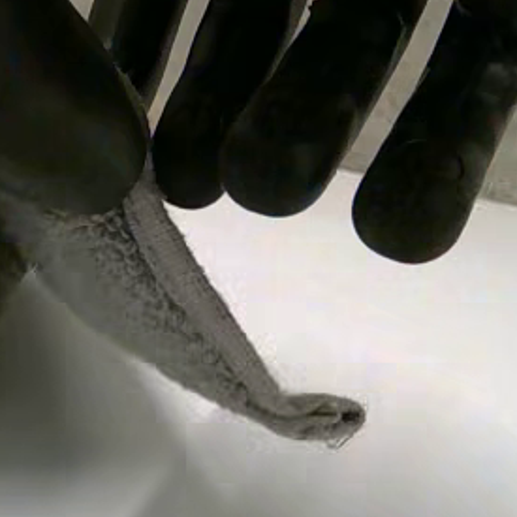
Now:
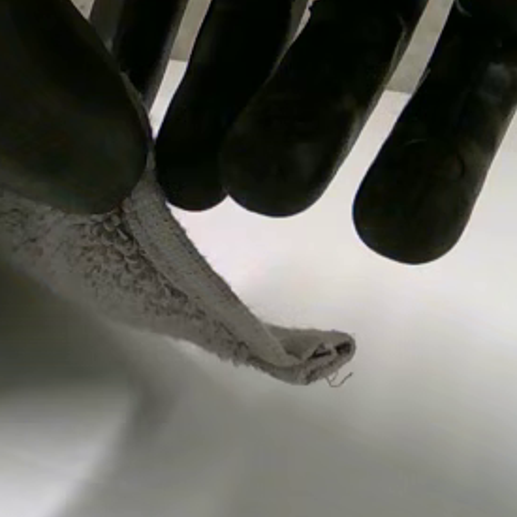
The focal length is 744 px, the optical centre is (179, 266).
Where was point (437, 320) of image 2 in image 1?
out of view
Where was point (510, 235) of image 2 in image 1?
out of view
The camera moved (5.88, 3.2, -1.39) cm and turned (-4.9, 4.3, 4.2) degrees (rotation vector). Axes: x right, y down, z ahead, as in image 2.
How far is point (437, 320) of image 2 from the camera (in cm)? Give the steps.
Same point in image 1: out of view, so can't triangulate
Depth by eye ≈ 24.3 cm
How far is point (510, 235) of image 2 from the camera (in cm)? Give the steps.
Same point in image 1: out of view, so can't triangulate
Depth by eye ≈ 32.2 cm
